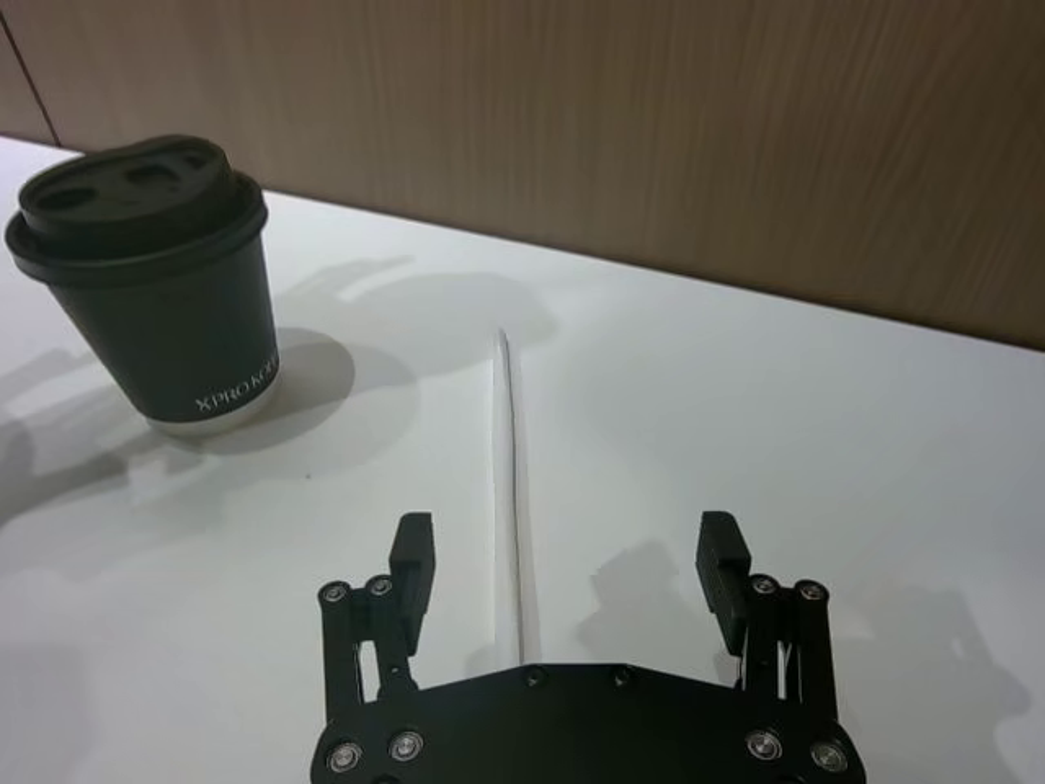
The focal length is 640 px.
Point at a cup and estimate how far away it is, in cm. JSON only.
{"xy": [139, 236], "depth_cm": 21.5}
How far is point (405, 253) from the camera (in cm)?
41.8
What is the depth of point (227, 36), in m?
0.419
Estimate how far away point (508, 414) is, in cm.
30.0
